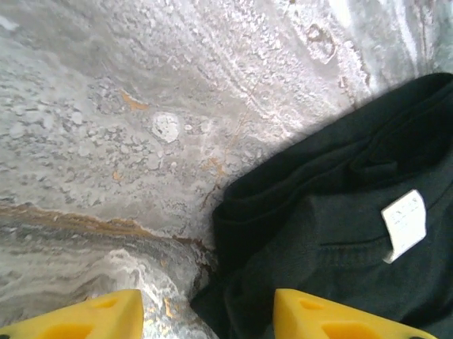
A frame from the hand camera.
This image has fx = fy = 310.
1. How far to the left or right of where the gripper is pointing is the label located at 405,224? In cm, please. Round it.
Around 9 centimeters to the right.
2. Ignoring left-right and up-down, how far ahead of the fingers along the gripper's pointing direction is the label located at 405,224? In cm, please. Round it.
Still 5 centimeters.
